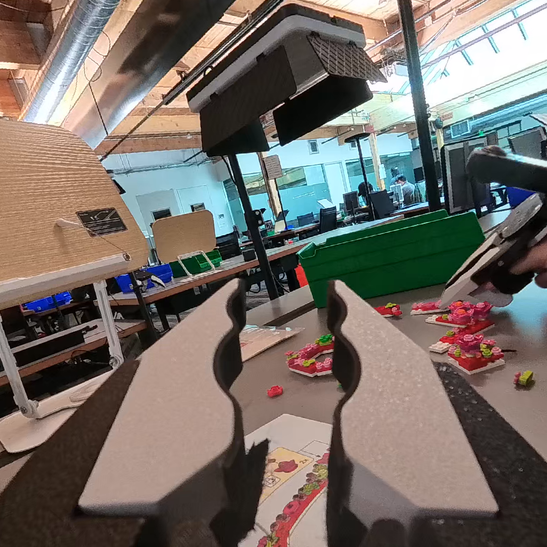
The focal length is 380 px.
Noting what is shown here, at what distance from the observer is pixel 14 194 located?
49.7 centimetres

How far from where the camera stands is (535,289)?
0.467 meters

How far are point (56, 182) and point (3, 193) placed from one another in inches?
3.12

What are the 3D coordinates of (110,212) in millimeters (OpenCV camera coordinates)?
(-244, -83, 603)

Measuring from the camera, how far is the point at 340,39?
2.108 ft

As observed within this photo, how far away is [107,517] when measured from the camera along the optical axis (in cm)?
5.8

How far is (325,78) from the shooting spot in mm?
759

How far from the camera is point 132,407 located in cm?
7.8

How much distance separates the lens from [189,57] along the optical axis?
5369 millimetres

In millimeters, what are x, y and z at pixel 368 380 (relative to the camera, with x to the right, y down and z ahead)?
(22, 26, 85)

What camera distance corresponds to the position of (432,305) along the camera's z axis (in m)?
0.494

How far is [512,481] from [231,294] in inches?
3.41

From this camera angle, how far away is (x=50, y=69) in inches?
145.83

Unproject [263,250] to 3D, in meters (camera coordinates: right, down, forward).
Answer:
(-0.019, -0.040, 0.863)

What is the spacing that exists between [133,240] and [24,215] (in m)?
0.149
